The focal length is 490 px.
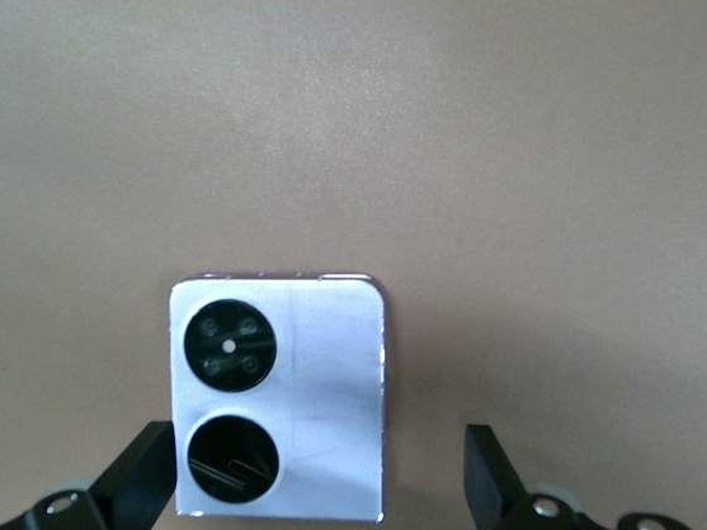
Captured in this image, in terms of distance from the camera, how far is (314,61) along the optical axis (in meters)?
0.177

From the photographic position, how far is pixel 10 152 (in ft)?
0.615

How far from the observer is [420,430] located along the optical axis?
0.603 feet

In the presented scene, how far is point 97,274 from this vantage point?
18.8 cm

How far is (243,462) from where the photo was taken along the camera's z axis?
170mm

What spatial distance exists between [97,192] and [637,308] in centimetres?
20.5

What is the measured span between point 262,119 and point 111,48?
6.4 cm

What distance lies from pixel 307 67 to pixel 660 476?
19.8cm

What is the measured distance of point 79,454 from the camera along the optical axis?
0.635ft

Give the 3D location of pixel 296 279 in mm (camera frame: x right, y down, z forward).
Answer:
(-19, 5, 168)

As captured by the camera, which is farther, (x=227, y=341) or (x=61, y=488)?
(x=61, y=488)

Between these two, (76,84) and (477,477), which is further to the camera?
(76,84)

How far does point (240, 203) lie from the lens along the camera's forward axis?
0.599ft

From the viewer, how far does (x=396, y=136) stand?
17.7 cm

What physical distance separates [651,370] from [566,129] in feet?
0.304

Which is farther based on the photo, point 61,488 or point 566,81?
point 61,488

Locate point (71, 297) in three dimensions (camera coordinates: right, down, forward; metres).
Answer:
(-0.109, 0.012, 0.190)

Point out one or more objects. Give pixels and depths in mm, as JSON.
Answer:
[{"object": "small lavender-white phone", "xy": [282, 389], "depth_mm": 168}]
